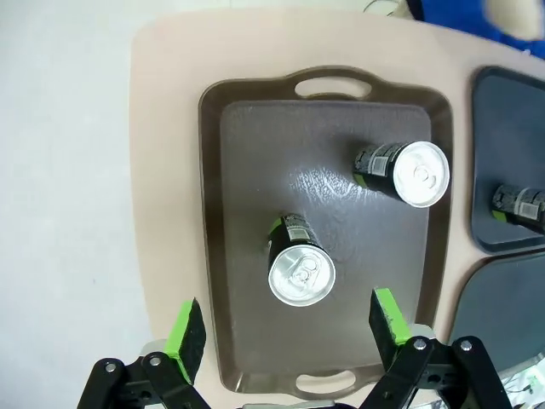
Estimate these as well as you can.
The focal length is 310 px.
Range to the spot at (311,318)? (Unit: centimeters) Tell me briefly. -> 37.1 centimeters from the camera.
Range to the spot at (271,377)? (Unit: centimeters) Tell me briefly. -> 38.5 centimeters from the camera.
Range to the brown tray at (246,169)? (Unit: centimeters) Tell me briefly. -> 33.4 centimeters from the camera.
